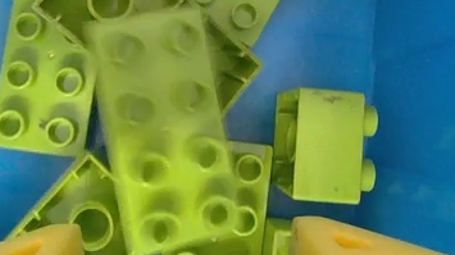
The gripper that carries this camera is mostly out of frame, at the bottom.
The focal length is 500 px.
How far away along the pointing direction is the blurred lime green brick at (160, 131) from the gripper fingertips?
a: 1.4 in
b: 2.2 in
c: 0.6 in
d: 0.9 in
a
